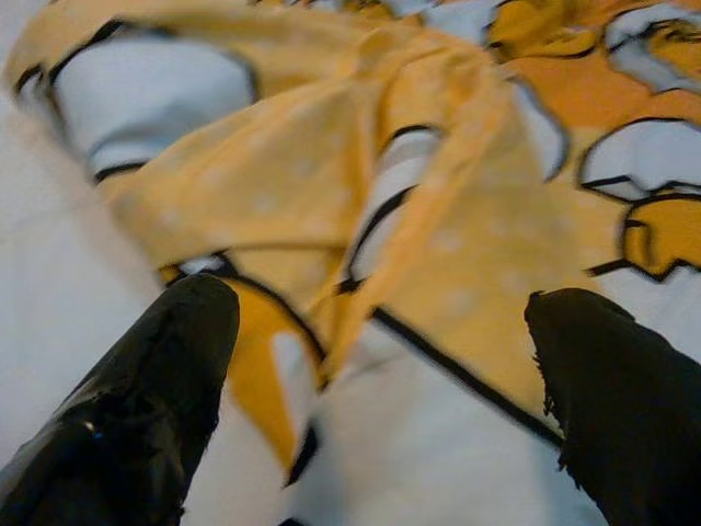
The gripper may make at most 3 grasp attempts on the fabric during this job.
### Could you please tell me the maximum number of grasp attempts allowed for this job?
3 grasp attempts

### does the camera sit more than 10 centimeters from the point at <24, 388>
yep

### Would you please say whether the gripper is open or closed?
The gripper is open.

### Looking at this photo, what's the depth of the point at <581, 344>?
8.4 centimeters from the camera.

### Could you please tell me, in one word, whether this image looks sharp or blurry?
Blurry

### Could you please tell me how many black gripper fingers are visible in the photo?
There are two black gripper fingers visible.

